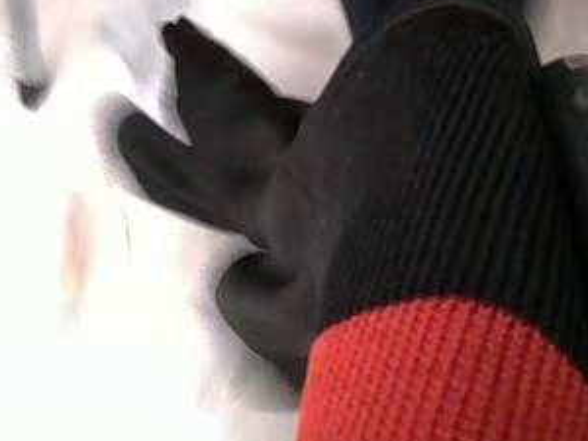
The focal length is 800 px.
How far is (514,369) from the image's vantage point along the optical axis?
0.072 metres

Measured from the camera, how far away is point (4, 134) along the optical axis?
96.5cm

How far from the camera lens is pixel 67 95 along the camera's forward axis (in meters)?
0.957

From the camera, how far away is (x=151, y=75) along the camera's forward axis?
36.56 inches

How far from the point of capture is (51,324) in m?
0.867

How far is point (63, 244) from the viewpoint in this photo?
35.13 inches

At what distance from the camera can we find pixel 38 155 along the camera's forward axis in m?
0.941

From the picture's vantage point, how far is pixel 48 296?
87.8 cm
